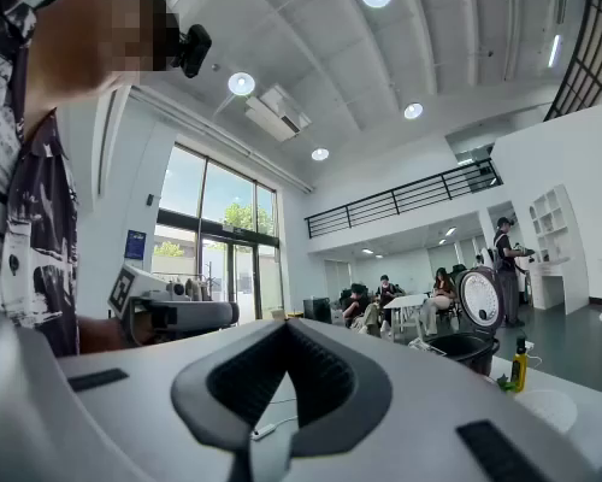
Point column 153, row 88 vs point column 379, row 224, which is nearer the lens? Answer in a sentence. Answer: From the camera's viewpoint, the closer of point column 153, row 88 and point column 379, row 224 is point column 153, row 88.
Is the gap between the camera and point column 160, row 239 smaller than 2 metres? Yes or no? Answer: No
Can you estimate how far point column 344, row 223 is from point column 379, row 224? Answer in a sentence. Answer: From point column 379, row 224 to point column 344, row 223 it is 1.23 metres.
Farther one, point column 449, row 305 or point column 344, row 223? Answer in a sentence. Answer: Measured from the camera, the farther of point column 449, row 305 and point column 344, row 223 is point column 344, row 223.
